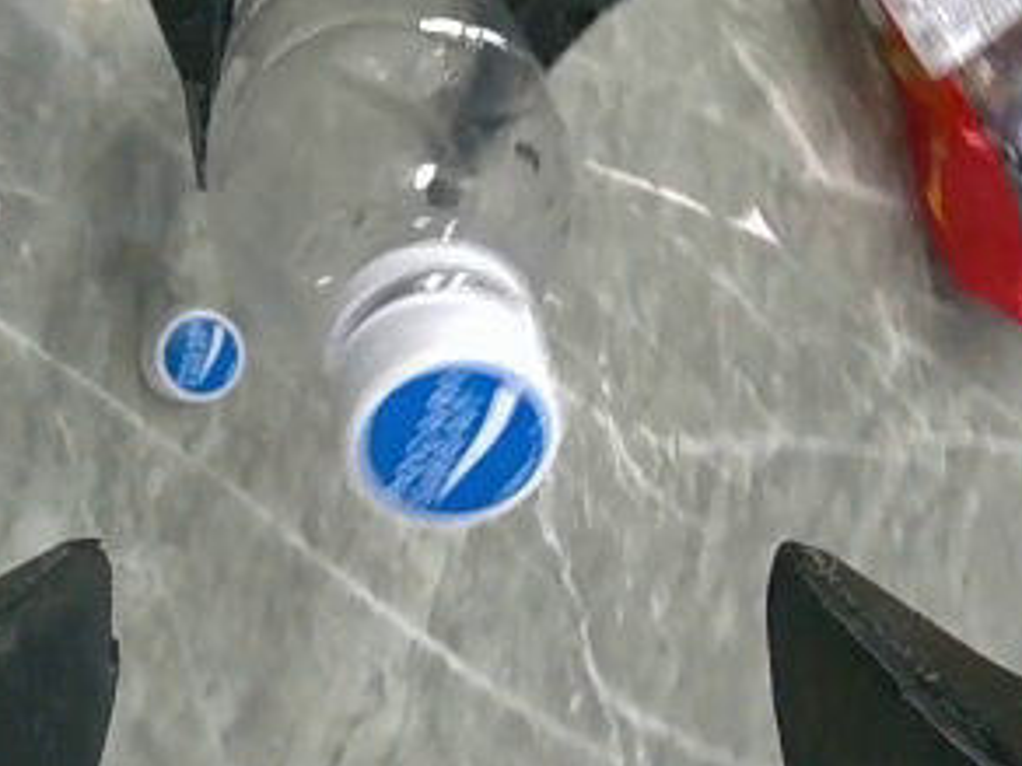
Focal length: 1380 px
Towing the cap at 197,355 and the bottle at 393,187 away from the lens together, is the cap at 197,355 the trailing one? Return JSON.
Answer:
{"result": "no"}
To guard the cap at 197,355 against a sideways collision with the bottle at 393,187, on which side of the cap at 197,355 should a bumper go, left or right? Return JSON.
Answer:
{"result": "right"}
After exchanging the two side halves of this picture, would the left half contain the cap at 197,355? Return JSON.
Answer:
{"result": "no"}
